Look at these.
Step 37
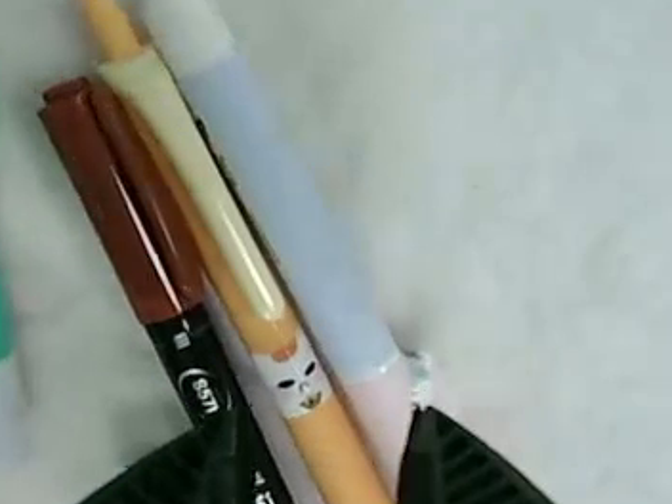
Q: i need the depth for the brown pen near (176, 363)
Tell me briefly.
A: Looks like 152 mm.
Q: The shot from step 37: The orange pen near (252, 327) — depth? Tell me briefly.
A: Roughly 150 mm from the viewpoint.
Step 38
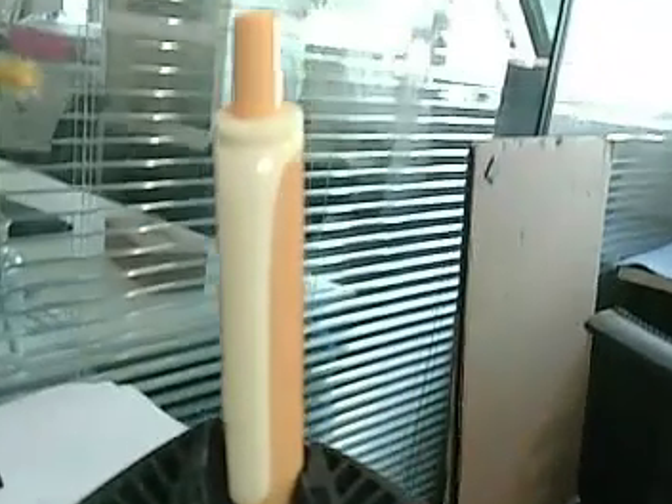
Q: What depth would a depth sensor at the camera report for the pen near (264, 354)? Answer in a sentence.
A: That's 118 mm.
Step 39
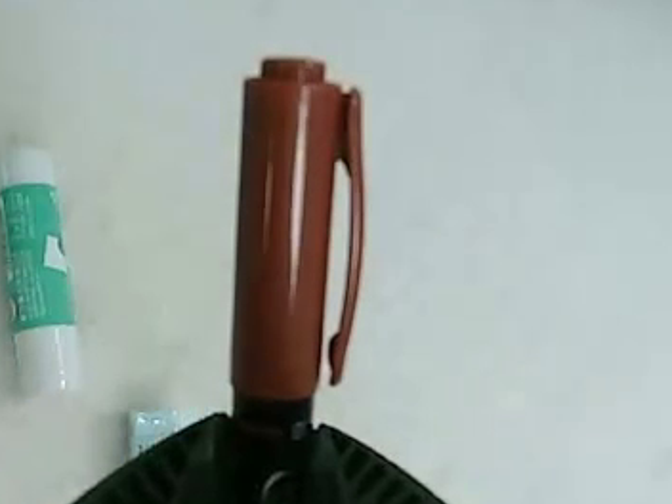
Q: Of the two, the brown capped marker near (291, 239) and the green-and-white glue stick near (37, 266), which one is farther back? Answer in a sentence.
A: The green-and-white glue stick is deeper.
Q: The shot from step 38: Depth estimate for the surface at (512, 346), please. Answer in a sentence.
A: It's roughly 1193 mm from the lens.
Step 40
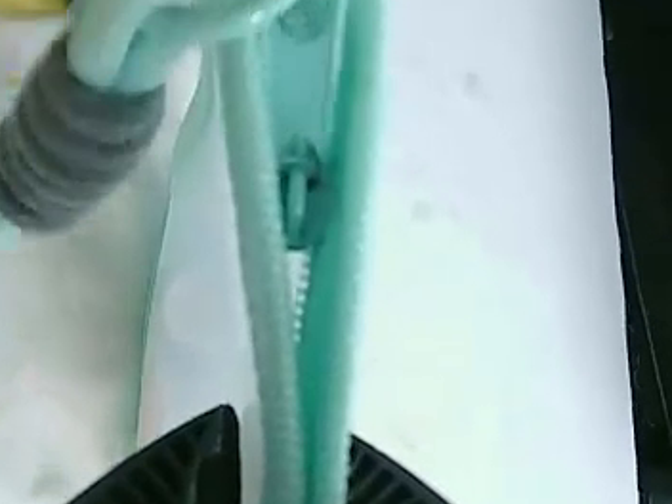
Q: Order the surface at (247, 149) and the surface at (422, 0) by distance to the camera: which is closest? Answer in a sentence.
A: The surface at (247, 149) is nearer.
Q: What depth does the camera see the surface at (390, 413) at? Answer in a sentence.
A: The camera is 367 mm from the surface at (390, 413).
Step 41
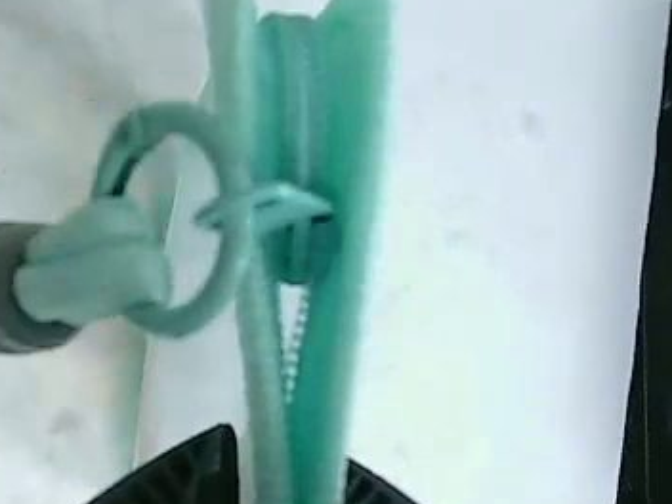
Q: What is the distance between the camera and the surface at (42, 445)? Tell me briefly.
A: Approximately 263 mm.
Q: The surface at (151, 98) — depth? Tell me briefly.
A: 282 mm, roughly.
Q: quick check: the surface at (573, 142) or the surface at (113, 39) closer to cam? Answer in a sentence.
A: The surface at (113, 39) is nearer the lens.
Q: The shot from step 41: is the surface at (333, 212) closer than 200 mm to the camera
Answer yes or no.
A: Yes.
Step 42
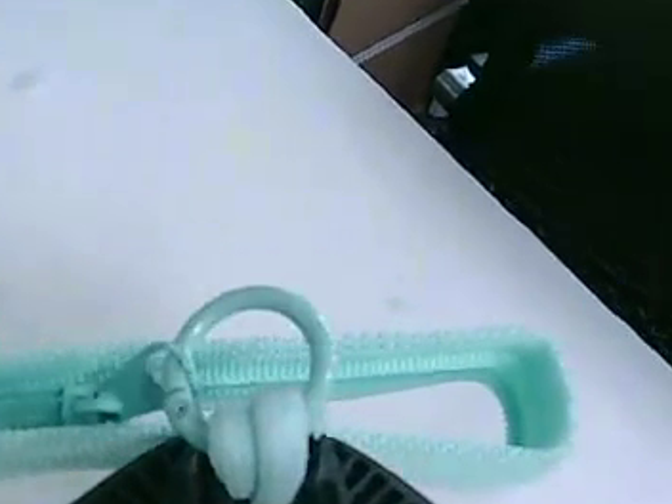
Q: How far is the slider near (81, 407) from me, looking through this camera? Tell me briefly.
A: 133 mm.
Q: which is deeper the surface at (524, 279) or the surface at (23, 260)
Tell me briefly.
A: The surface at (524, 279).
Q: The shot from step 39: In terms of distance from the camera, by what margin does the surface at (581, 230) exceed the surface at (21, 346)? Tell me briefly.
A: About 95 mm further away.
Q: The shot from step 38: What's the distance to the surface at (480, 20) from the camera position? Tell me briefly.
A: Roughly 1109 mm.
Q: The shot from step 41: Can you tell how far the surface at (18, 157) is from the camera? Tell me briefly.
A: Maybe 253 mm.
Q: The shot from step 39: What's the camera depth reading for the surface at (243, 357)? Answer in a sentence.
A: It's about 127 mm away.
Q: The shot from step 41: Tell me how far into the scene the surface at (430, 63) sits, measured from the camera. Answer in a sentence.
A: It's about 374 mm away.
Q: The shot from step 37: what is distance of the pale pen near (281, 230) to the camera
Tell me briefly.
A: Approximately 155 mm.
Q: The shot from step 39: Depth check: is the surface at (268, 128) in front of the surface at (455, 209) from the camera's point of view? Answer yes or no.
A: Yes.
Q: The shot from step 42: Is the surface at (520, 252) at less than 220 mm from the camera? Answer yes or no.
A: No.
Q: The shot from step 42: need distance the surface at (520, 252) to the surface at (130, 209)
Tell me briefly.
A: 225 mm
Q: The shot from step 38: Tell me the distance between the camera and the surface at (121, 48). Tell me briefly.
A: 776 mm or so.
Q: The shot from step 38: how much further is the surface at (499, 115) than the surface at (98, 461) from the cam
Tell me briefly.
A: Close to 505 mm.
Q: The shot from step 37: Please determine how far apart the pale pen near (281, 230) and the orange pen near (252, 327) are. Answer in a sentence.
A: That's roughly 18 mm.
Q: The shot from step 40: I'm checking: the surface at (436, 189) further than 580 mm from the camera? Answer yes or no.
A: No.
